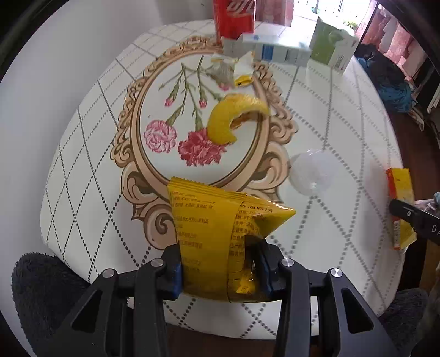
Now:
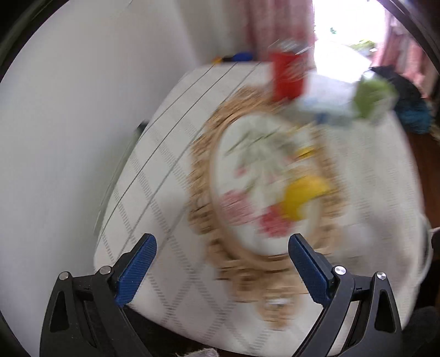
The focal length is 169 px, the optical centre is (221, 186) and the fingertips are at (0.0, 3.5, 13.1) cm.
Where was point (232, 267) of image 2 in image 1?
[146, 203]
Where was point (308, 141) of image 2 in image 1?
[251, 72]
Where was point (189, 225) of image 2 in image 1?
[110, 162]
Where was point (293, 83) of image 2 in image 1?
[237, 20]
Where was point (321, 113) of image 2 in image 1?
[267, 46]
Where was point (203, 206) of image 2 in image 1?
[124, 140]
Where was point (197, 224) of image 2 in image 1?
[117, 158]
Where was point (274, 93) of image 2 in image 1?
[218, 34]
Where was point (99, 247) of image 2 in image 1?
[43, 204]
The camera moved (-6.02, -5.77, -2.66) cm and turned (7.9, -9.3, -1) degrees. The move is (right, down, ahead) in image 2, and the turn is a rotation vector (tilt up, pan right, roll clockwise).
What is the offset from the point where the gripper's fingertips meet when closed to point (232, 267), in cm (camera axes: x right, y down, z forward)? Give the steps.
In image 1: (146, 203)
Lens distortion: too large to triangulate
Estimated depth ≈ 18.1 cm
Right of the camera ≈ 1.3 cm
Down from the camera ≈ 9.5 cm
Offset = (right, down, depth) - fingertips = (1.3, 9.5, 18.1) - (0.0, 3.5, 13.1) = (1.3, 6.0, 5.0) cm
Between the fingers? no
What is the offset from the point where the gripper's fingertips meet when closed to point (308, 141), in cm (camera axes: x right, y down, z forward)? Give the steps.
In image 1: (251, 72)
Lens distortion: too large to triangulate
Estimated depth ≈ 22.1 cm
Right of the camera ≈ 13.0 cm
Down from the camera ≈ -6.8 cm
Offset = (right, down, depth) - fingertips = (13.0, -6.8, 22.1) - (0.0, 3.5, 13.1) = (13.0, -10.3, 9.0) cm
Between the fingers? no
